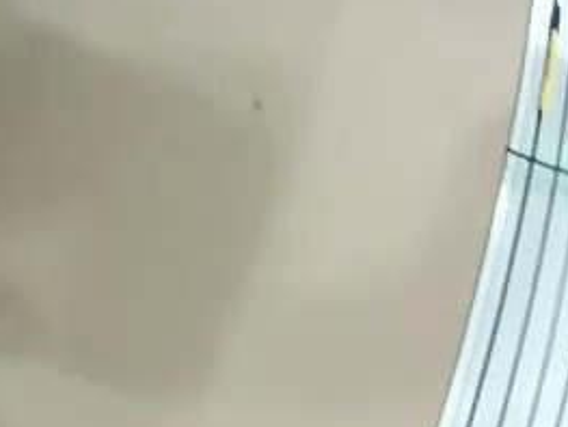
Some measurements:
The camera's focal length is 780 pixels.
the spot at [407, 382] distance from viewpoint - 50 centimetres
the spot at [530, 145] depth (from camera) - 76 centimetres
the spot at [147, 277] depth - 48 centimetres
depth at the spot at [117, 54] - 53 centimetres
